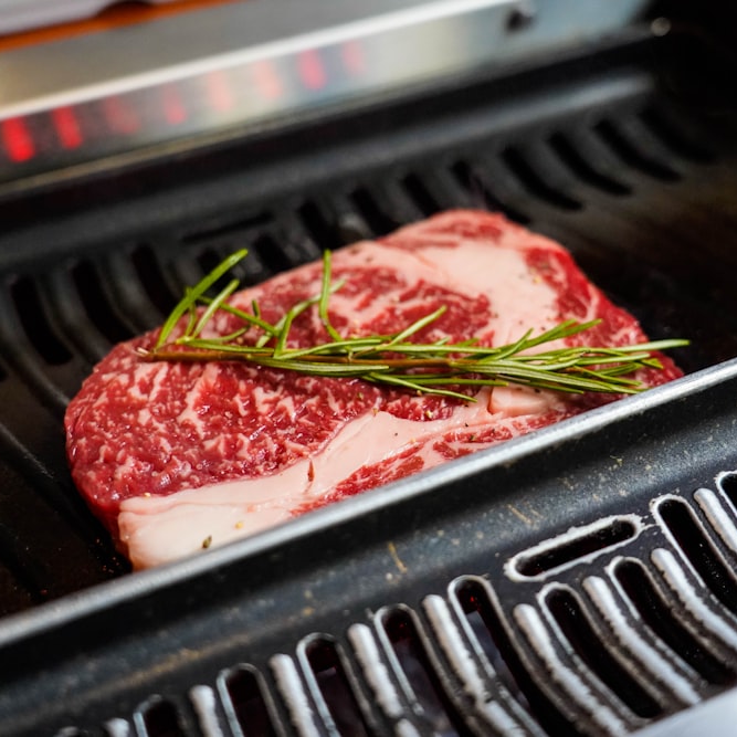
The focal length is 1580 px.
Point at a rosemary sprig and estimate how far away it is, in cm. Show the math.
Pixel: (396, 347)
Edge pixels: (166, 325), (687, 343)
Size in pixels = √((687 - 166)² + (343 - 325)²) = 521 px
Physical size ≈ 13.5 cm
Distance from the camera = focal length × physical size / size in pixels = 1580 × 13.5 / 521 = 40.9 cm
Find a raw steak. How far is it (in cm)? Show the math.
Pixel: (326, 428)
Edge pixels: (83, 494), (587, 282)
Size in pixels = √((587 - 83)² + (494 - 282)²) = 547 px
Physical size ≈ 14.0 cm
Distance from the camera = focal length × physical size / size in pixels = 1580 × 14.0 / 547 = 40.4 cm
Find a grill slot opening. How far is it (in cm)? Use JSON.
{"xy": [724, 578], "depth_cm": 38.4}
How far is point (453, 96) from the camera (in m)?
0.515
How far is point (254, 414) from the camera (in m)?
0.404
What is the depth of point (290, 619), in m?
0.357
